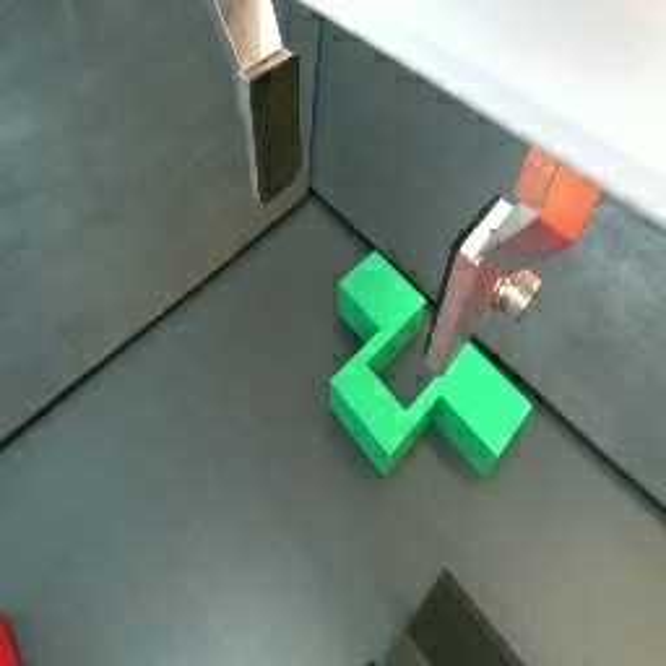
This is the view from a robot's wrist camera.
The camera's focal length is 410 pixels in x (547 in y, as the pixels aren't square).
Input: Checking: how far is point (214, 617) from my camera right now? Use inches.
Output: 10.2 inches from the camera.
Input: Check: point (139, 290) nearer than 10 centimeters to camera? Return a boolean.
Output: False
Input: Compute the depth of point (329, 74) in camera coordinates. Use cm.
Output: Somewhere near 42.8 centimeters.
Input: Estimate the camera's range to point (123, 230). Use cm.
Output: Roughly 34.1 centimeters from the viewpoint.
